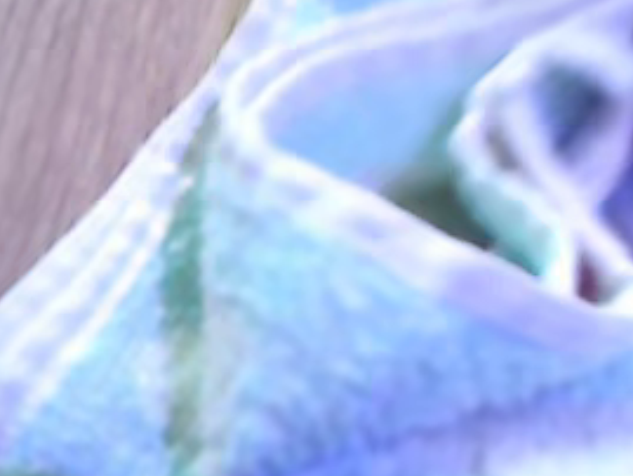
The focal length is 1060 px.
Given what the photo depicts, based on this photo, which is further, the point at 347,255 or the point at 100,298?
the point at 100,298

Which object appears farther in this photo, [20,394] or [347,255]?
[20,394]

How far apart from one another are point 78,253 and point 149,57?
3.9 centimetres

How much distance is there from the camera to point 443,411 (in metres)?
0.098

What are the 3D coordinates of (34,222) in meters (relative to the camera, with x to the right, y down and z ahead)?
(-0.037, -0.002, 0.143)

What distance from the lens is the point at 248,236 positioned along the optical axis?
10.4cm

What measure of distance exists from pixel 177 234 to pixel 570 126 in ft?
0.159

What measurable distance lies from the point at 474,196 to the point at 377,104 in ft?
0.052

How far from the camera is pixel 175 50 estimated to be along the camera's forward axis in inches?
6.34

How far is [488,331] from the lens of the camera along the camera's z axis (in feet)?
0.310

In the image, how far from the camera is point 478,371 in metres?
0.096

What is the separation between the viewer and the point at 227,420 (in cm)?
10.4

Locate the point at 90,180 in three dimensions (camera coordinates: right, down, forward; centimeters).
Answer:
(-3.0, -0.8, 14.8)

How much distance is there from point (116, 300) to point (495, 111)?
0.049 m

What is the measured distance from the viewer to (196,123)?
0.482 feet

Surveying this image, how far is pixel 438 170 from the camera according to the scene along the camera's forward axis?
130mm

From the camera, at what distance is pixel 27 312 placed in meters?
0.127

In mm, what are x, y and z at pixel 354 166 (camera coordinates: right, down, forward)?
(5, -9, 129)

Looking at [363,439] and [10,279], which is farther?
[10,279]

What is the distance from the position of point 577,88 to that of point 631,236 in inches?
1.08
